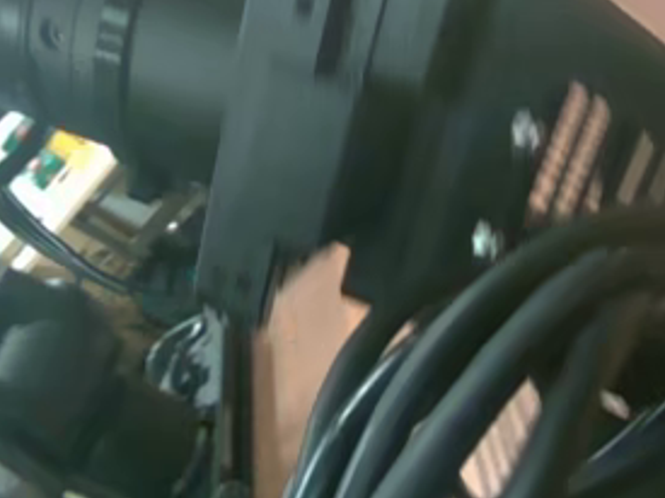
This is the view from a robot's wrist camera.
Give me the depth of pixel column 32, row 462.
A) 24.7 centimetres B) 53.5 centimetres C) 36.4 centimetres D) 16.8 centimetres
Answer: C
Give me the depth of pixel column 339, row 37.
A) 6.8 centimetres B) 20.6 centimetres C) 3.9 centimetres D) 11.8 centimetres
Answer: D
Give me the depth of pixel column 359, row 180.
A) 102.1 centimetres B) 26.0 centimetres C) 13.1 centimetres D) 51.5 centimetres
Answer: C
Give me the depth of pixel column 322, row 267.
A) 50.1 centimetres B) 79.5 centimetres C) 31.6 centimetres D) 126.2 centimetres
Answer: A
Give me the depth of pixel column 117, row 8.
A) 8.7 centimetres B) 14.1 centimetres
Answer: B
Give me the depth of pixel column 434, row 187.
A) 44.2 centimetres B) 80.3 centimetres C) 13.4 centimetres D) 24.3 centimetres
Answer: C
